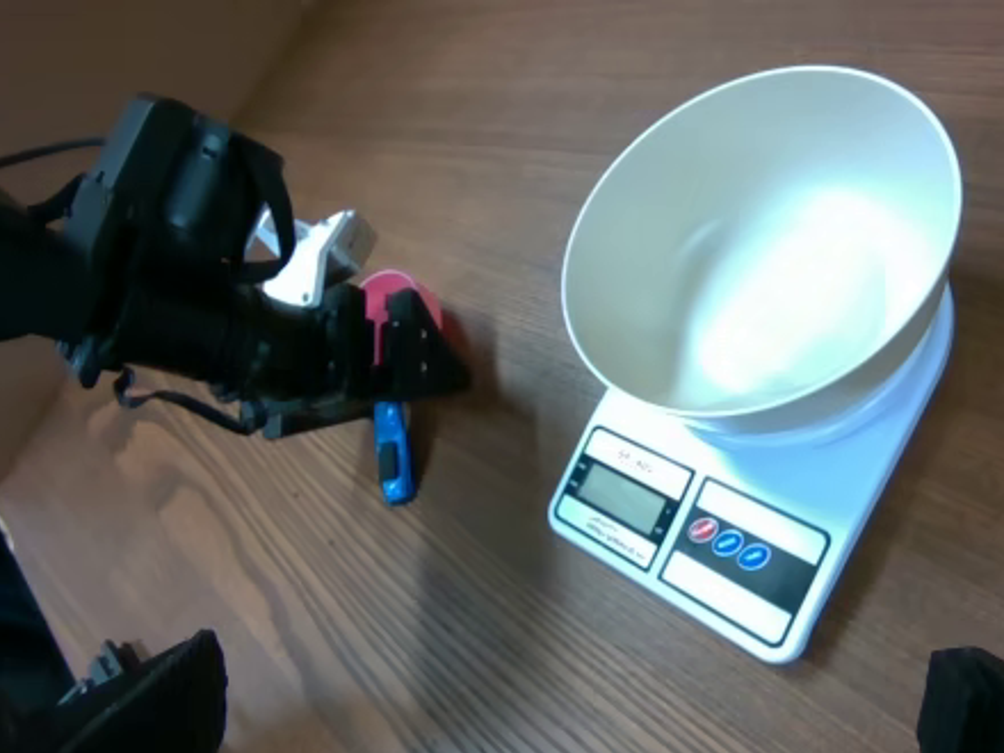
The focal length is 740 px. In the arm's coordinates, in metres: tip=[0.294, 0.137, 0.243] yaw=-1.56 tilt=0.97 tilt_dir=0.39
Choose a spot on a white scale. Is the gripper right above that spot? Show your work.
White scale: pixel (722, 516)
Spot straight below the gripper: (885, 740)
Offset right in the image ~ -0.055 m
Offset up in the image ~ 0.097 m
Image right, in the arm's axes = (cos(yaw), sin(yaw)) = (cos(-1.56), sin(-1.56)) = (0.011, -1.000)
Image up, in the arm's axes = (-sin(yaw), cos(yaw)) = (1.000, 0.011)
Move = offset right * image right + offset up * image up = -0.055 * (0.011, -1.000) + 0.097 * (1.000, 0.011) = (0.096, 0.056) m
Goal = tip + move = (0.294, 0.137) + (0.096, 0.056) = (0.390, 0.193) m
Distance to move = sqrt(0.096**2 + 0.056**2) = 0.111 m
Lined up (within 0.02 m)? 0.111 >= 0.02, so no
